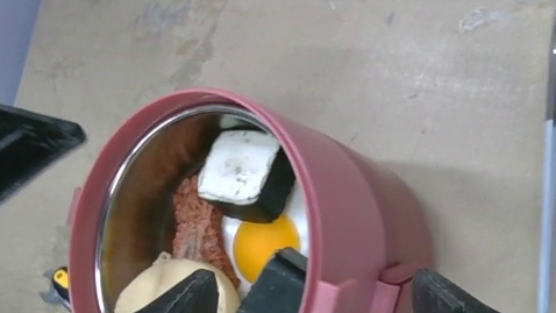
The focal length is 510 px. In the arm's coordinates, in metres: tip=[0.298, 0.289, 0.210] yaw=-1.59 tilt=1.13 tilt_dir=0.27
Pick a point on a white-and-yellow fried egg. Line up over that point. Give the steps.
White-and-yellow fried egg: at (255, 240)
Where the gripper would land: (483, 308)
Offset right in the picture ~ -0.080 m
Offset up in the picture ~ 0.032 m
Picture right, in the arm's axes = (cos(yaw), sin(yaw)) = (cos(-1.59), sin(-1.59)) = (-0.019, -1.000)
Picture up, in the arm's axes = (-sin(yaw), cos(yaw)) = (1.000, -0.019)
Move = offset right * picture right + offset up * picture up = -0.080 * (-0.019, -1.000) + 0.032 * (1.000, -0.019) = (0.034, 0.079) m
Goal = tip + move = (0.298, 0.289) + (0.034, 0.079) = (0.332, 0.368) m
Distance to move = sqrt(0.034**2 + 0.079**2) = 0.086 m
Already lined up (within 0.02 m)? 0.086 >= 0.02, so no
